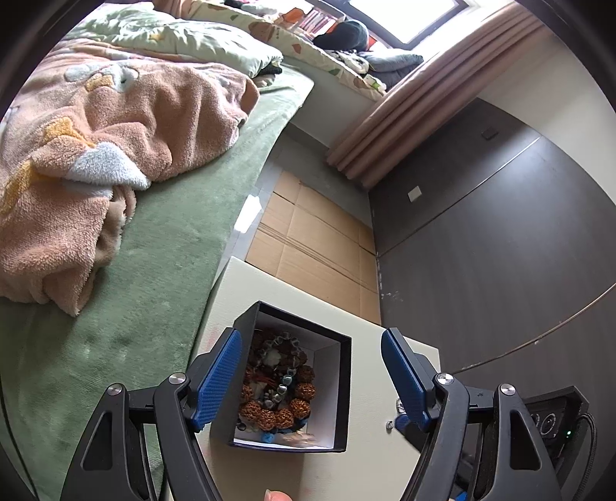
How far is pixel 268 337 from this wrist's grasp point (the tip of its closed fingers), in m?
0.092

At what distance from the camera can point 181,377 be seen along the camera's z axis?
71 millimetres

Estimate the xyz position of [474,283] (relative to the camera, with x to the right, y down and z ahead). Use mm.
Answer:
(615, 57, 735)

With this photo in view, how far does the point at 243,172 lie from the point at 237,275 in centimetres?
19.0

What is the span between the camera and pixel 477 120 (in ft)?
3.132

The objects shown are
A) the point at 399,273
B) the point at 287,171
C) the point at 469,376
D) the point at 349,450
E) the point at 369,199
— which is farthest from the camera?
the point at 369,199

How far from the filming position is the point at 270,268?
858mm

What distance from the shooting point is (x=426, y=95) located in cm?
100.7

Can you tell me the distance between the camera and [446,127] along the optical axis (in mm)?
1198

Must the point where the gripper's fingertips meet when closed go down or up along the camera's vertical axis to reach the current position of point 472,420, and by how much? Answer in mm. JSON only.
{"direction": "down", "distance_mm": 19}

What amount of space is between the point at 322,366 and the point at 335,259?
89.0 cm

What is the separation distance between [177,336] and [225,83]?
44.1 cm

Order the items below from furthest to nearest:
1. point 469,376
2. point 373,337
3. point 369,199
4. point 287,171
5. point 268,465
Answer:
point 369,199
point 287,171
point 469,376
point 373,337
point 268,465

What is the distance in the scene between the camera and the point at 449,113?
1.063m

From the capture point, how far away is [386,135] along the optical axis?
125.7cm

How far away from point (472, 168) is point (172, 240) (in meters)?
1.287

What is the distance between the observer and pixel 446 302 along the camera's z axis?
813 millimetres

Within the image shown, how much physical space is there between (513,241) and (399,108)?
99.9 centimetres

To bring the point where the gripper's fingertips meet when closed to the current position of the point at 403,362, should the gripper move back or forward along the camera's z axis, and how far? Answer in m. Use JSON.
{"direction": "back", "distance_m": 0.046}

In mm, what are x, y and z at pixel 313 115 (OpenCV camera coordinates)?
(26, -1018, 1350)

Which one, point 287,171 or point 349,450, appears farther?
point 287,171

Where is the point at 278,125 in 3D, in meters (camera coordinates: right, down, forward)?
(-0.080, -0.358, 0.516)

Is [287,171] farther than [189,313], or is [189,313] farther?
[287,171]

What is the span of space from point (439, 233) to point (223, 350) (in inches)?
44.15

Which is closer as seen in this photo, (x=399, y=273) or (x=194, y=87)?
(x=194, y=87)

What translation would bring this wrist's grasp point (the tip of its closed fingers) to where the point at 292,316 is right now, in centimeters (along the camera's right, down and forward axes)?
(-1.5, 0.6, 7.0)

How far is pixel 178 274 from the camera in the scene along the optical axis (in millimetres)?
209
